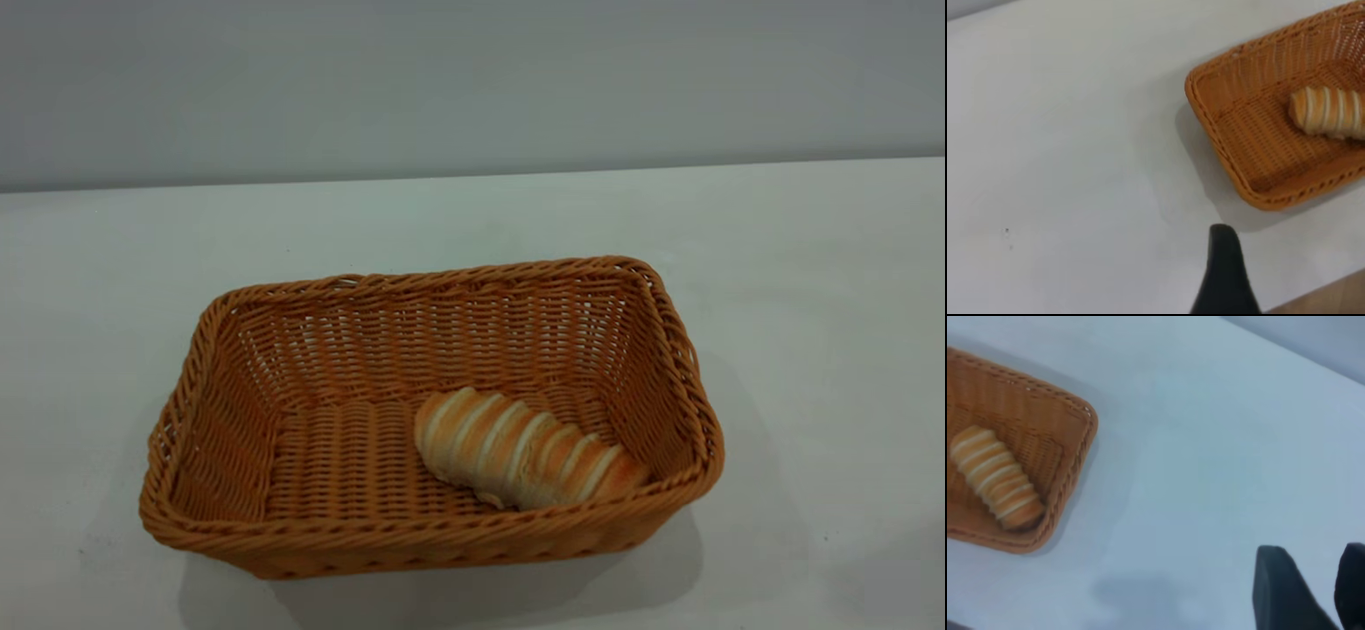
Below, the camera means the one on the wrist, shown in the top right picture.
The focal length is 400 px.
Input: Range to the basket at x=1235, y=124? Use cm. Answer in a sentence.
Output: In camera coordinates, the basket at x=1235, y=124 has a depth of 54.4 cm.
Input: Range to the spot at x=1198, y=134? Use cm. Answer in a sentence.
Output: In camera coordinates, the spot at x=1198, y=134 has a depth of 55.3 cm.
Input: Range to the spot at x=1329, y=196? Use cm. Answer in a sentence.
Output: In camera coordinates, the spot at x=1329, y=196 has a depth of 51.5 cm.
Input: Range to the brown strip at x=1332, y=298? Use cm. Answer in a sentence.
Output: In camera coordinates, the brown strip at x=1332, y=298 has a depth of 46.8 cm.
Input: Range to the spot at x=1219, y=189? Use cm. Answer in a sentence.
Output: In camera coordinates, the spot at x=1219, y=189 has a depth of 51.9 cm.
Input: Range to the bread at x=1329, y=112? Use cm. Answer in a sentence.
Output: In camera coordinates, the bread at x=1329, y=112 has a depth of 50.1 cm.
